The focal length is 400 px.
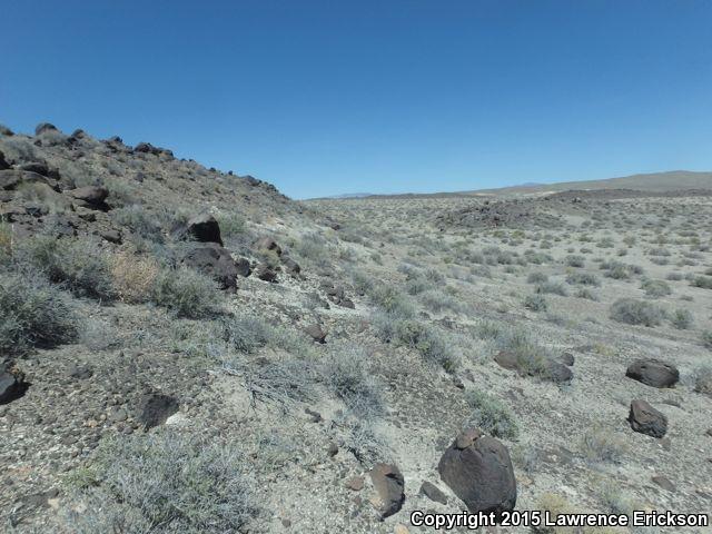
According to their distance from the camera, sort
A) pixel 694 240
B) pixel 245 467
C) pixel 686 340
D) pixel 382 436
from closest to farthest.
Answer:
pixel 245 467
pixel 382 436
pixel 686 340
pixel 694 240

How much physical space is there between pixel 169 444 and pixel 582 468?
447 centimetres

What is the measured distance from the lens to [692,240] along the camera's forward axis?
2511 cm

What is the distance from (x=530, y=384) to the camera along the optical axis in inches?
263

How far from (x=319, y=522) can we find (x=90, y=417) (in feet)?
6.99

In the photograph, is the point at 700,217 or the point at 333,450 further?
the point at 700,217

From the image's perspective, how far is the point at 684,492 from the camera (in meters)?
4.55

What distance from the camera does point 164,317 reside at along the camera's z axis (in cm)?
553

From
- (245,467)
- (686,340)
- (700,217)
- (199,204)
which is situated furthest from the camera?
(700,217)

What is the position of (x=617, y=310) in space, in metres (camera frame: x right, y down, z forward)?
(8.06, 1.35, 12.46)

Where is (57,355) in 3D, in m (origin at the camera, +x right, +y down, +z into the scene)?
(-3.05, 0.90, 4.14)

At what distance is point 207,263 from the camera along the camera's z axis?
293 inches

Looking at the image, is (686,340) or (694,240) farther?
(694,240)

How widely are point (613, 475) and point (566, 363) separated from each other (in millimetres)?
3132

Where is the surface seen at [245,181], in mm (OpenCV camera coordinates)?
(-8353, -6422, 30547)

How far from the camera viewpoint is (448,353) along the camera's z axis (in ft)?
21.6

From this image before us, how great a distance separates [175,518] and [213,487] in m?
0.34

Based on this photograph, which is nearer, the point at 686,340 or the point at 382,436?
the point at 382,436

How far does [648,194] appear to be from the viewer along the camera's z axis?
207 ft

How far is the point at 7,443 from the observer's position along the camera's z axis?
120 inches

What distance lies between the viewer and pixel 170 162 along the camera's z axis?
23.7 metres

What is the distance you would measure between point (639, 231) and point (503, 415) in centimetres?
3397

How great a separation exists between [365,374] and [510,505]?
218cm
